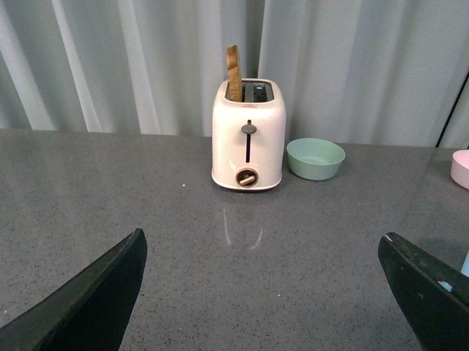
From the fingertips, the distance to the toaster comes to 363 mm.
